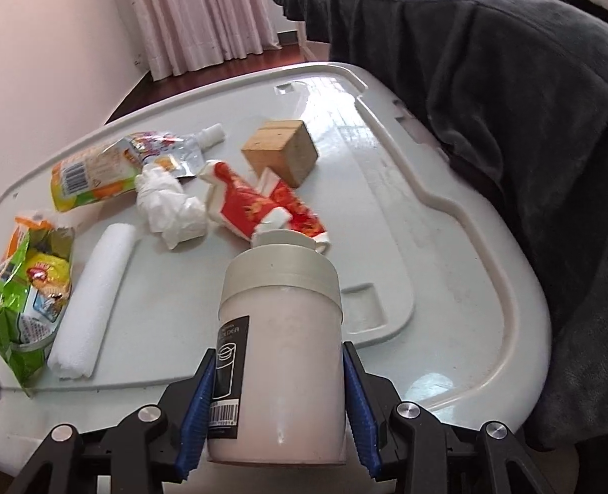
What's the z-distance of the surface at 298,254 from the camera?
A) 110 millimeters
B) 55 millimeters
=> A
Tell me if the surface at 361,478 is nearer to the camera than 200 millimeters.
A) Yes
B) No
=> A
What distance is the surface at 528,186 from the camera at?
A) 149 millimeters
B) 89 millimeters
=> A
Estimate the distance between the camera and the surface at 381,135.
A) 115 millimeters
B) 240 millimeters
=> B
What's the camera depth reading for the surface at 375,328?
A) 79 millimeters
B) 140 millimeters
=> B
